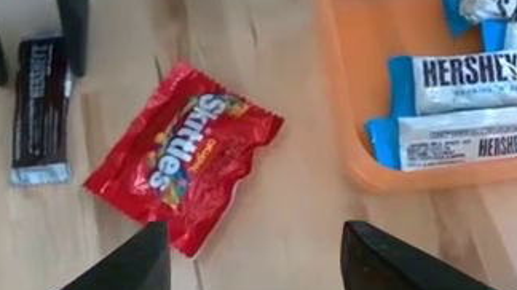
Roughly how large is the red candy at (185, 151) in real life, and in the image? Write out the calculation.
Physical size ≈ 7.9 cm
Edge pixels: (139, 221), (226, 91)
Size in the image = √((226 - 139)² + (221 - 91)²) = 156 px
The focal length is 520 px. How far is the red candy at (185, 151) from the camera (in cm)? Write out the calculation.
Distance = focal length × physical size / size in the image = 520 × 7.9 / 156 = 26.3 cm
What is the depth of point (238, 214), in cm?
25.3
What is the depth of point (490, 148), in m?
0.238
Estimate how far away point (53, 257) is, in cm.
25.4
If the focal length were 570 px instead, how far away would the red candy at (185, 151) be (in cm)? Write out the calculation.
Distance = focal length × physical size / size in the image = 570 × 7.9 / 156 = 28.9 cm
